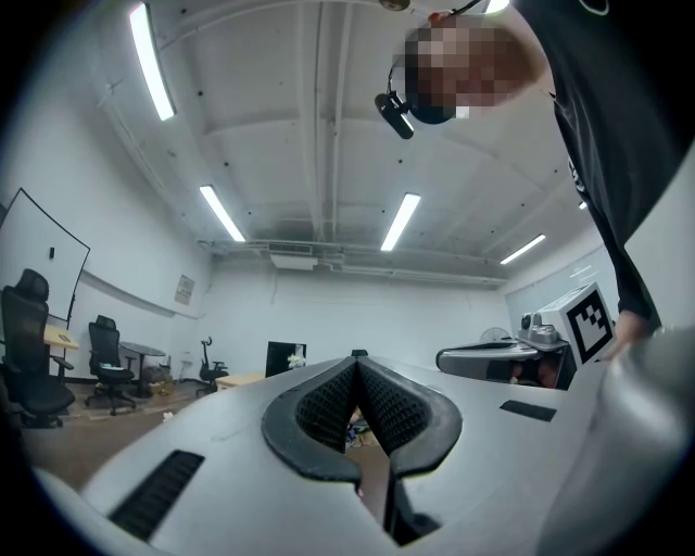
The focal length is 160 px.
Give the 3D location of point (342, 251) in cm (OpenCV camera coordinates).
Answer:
(-19.0, -48.8, 311.9)

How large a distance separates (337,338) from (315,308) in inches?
31.96

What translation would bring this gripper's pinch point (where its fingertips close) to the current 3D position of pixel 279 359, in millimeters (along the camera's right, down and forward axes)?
(-865, 928, 1610)

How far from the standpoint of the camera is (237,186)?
90.15 inches

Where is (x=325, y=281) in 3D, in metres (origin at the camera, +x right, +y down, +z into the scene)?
(-0.651, 0.121, 3.883)

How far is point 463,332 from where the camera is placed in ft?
12.304

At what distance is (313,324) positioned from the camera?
137.07 inches

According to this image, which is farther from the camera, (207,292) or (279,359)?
(207,292)

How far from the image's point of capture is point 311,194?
2.466 meters

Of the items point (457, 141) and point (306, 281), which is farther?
point (306, 281)

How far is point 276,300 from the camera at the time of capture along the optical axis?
11.753 ft

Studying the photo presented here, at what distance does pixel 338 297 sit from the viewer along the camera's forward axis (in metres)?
3.776

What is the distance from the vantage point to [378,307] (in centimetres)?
377.8

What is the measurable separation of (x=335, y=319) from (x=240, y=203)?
3095mm

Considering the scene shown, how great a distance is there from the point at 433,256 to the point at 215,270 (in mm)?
5980

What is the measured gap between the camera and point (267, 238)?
371.5 centimetres

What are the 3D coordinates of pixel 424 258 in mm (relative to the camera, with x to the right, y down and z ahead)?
(1962, -488, 4290)

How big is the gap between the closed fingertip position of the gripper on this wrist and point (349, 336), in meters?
3.580

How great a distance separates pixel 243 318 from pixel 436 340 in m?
4.578

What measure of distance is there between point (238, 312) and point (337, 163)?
12.097ft

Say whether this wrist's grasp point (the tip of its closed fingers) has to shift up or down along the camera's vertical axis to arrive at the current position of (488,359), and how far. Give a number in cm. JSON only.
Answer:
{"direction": "down", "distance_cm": 3.0}

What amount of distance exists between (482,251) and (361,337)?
434.5cm

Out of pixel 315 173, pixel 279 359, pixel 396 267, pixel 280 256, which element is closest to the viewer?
pixel 279 359

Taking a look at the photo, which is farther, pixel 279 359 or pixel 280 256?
pixel 280 256

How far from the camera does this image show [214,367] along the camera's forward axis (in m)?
2.694

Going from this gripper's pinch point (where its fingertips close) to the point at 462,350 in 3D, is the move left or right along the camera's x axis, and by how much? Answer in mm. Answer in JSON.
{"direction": "right", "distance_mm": 120}

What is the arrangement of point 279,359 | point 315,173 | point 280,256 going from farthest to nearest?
1. point 280,256
2. point 315,173
3. point 279,359
